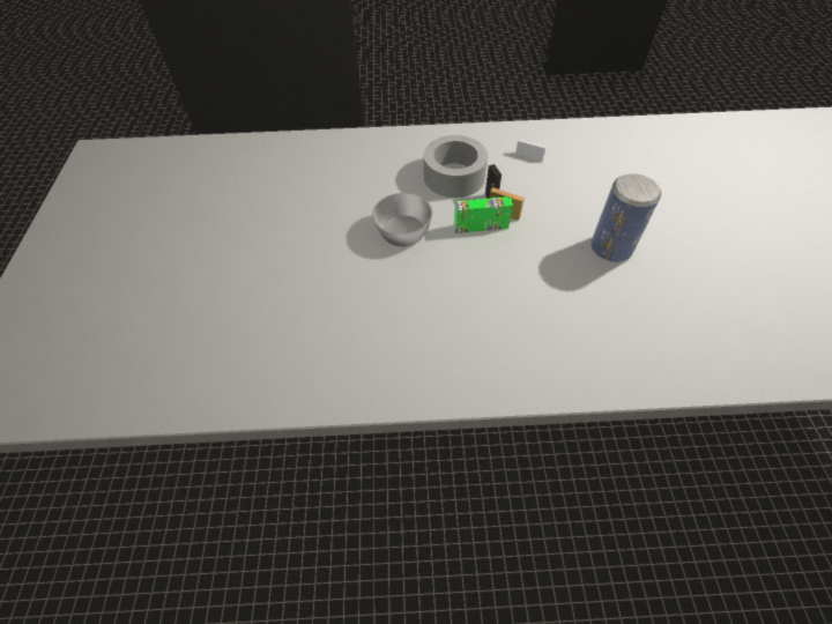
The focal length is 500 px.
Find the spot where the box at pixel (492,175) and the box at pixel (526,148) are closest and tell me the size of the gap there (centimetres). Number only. 11.9
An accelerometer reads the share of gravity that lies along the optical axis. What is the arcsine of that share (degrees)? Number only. 54
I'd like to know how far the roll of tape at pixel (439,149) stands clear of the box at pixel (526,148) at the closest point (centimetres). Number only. 7.5
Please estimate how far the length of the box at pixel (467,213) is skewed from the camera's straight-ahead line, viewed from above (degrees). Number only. 85
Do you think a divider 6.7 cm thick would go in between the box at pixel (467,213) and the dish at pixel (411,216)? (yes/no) no
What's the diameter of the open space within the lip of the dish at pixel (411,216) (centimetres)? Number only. 9.0
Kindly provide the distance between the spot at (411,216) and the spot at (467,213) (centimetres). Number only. 10.3
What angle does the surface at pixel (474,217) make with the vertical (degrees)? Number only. 0
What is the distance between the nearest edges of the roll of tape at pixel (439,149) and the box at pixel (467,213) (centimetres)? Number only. 6.4
